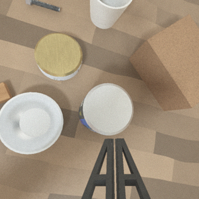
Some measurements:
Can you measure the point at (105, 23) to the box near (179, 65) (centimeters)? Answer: Straight line: 17.2cm.
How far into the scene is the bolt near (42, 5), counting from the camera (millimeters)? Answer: It's roughly 331mm from the lens.
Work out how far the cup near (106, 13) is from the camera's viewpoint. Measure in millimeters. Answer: Maybe 293mm.
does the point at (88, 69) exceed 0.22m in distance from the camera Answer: Yes.
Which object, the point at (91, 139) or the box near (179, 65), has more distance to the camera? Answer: The point at (91, 139) is the more distant one.
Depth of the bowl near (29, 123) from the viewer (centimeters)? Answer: Estimated at 30.2cm.
